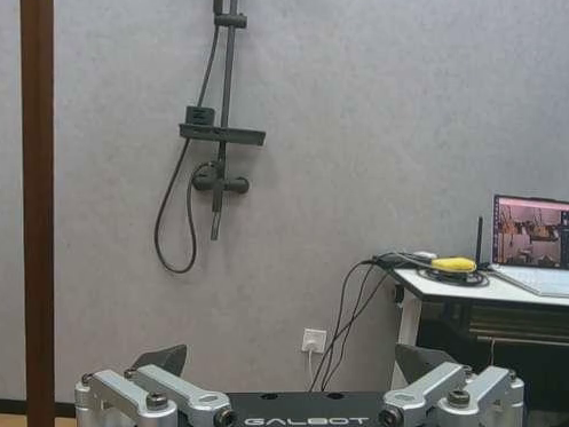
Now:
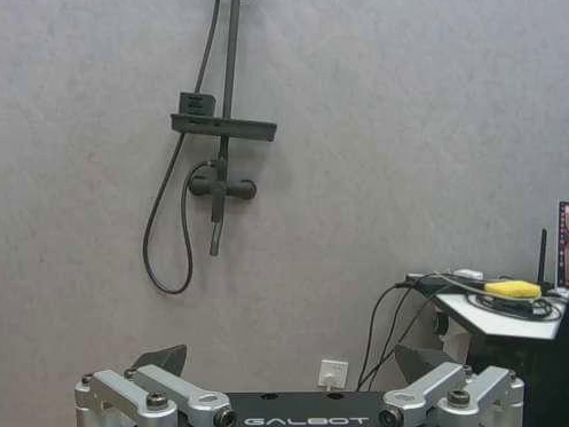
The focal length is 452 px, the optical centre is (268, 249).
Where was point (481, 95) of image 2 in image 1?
[434, 107]
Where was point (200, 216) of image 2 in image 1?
[203, 208]
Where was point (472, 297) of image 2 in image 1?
[422, 270]
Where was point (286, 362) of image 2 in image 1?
[275, 330]
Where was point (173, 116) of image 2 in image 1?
[181, 125]
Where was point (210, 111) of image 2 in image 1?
[210, 121]
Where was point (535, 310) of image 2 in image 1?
[468, 279]
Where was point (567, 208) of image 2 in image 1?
[500, 200]
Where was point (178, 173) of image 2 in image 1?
[183, 172]
